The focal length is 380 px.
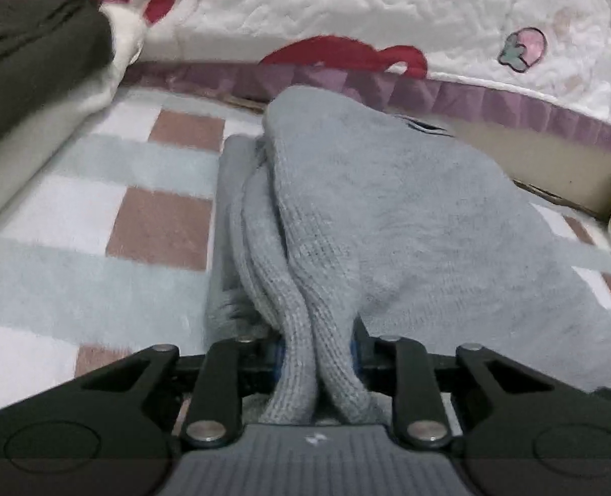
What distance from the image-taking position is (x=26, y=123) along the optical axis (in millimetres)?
198

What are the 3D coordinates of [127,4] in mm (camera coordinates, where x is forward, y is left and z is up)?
(310, 195, 261)

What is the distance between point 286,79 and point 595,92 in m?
0.456

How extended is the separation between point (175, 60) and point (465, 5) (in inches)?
13.21

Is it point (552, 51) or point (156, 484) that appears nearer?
point (156, 484)

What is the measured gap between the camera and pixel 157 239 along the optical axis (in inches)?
9.40

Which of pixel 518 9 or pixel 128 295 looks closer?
pixel 128 295

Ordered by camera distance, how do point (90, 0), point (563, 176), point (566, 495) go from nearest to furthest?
1. point (566, 495)
2. point (90, 0)
3. point (563, 176)

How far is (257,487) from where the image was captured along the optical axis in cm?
4.8

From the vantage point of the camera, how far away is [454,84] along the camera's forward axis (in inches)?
16.08

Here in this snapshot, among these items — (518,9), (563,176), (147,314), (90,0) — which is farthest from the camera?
(563,176)

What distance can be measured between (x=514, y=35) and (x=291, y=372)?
47.5cm

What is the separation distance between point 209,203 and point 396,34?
0.919 ft

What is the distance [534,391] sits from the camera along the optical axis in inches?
2.76

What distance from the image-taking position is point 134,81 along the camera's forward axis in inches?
14.34

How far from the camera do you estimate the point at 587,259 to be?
45.2 cm

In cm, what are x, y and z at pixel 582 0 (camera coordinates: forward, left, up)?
(31.1, -36.6, 32.5)

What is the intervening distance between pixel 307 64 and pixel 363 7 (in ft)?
0.298

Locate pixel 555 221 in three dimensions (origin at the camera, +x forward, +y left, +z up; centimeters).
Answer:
(49.0, -38.8, 3.8)

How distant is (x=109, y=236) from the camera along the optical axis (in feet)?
0.740

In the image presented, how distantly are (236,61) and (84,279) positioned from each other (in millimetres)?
292

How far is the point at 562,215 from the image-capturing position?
0.524 meters

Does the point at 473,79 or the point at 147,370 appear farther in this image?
the point at 473,79
